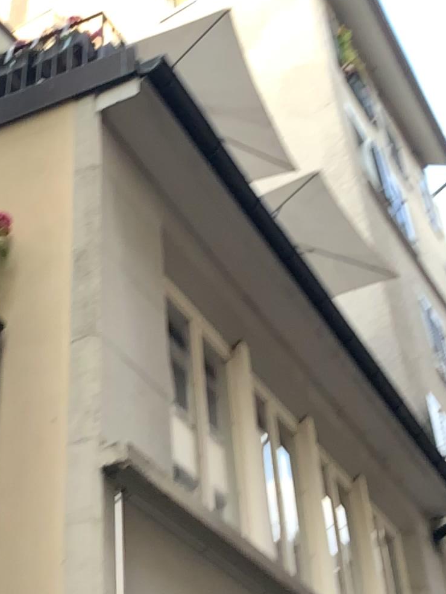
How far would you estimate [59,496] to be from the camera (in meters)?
3.99

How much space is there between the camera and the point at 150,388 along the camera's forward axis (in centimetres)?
485

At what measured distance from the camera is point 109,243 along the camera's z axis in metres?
4.83

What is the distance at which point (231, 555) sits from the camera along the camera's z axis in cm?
496

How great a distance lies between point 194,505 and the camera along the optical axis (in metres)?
4.67

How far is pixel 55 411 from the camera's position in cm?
424
